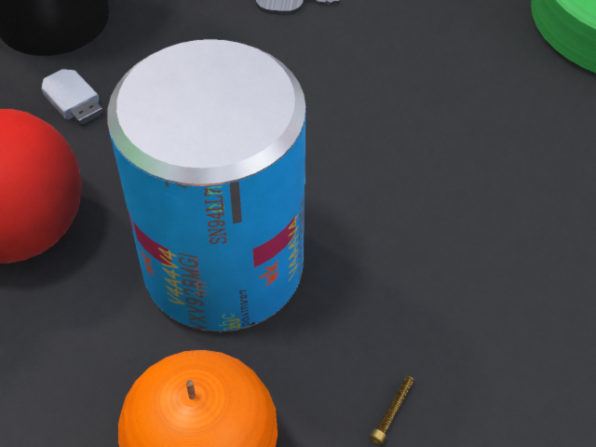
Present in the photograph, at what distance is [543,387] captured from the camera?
39.6 centimetres

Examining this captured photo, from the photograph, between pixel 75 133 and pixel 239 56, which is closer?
pixel 239 56

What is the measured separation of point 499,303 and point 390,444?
0.284ft

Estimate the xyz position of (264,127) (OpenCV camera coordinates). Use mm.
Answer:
(-12, -35, 336)

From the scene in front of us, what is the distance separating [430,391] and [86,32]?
276 millimetres

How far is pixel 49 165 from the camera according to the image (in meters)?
0.399

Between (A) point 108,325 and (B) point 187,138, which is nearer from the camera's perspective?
(B) point 187,138

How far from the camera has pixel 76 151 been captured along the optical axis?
0.475m

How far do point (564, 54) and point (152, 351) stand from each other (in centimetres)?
27.9

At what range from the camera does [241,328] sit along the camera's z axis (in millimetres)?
407

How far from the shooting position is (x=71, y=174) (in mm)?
410

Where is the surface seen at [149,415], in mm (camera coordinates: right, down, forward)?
(-53, 69, 331)

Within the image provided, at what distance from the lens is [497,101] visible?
49.7 cm

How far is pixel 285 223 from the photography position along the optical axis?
0.368 metres

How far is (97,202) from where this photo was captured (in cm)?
45.5

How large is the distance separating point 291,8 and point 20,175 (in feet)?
0.696

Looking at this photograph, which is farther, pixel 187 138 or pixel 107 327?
pixel 107 327
